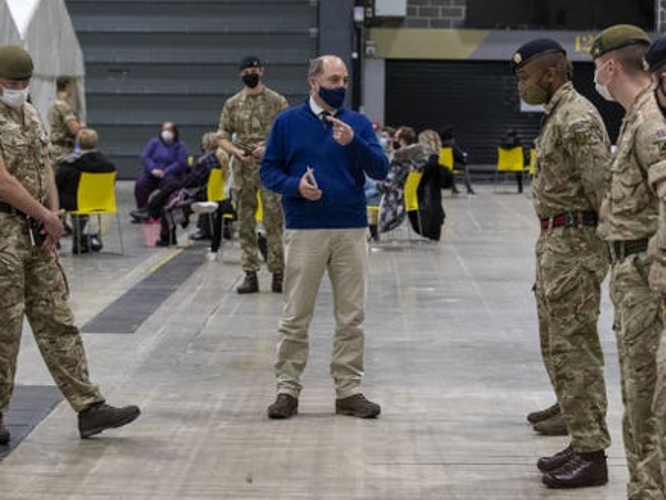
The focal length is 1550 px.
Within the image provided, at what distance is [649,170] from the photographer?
5.25 metres

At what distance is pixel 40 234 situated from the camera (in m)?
7.04

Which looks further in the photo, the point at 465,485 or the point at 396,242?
the point at 396,242

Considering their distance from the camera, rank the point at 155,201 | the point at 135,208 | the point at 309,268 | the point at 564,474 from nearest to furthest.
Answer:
the point at 564,474 → the point at 309,268 → the point at 155,201 → the point at 135,208

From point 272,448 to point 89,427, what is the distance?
0.87 m

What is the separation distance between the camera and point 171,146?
19392 mm

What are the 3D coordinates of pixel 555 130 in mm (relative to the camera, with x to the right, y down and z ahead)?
(932, -500, 6501)

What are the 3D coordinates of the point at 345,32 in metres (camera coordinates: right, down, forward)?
(0.23, -3.77, 26.92)

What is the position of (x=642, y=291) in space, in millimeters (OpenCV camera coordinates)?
(1095, 146, 5493)

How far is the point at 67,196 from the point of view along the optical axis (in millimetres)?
16172

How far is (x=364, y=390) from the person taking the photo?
873cm

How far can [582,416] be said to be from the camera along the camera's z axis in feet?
21.3

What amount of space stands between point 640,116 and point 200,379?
413 centimetres

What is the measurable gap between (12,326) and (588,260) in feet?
8.52

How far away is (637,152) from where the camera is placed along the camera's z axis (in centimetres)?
549

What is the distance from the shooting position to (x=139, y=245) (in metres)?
18.0

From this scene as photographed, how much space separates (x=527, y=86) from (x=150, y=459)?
2350mm

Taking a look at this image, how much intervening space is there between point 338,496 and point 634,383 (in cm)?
144

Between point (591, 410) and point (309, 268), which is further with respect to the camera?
point (309, 268)

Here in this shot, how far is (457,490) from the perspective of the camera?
6.41m

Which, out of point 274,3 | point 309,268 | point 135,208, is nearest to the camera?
point 309,268

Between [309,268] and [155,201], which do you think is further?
[155,201]

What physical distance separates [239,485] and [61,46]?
1781cm
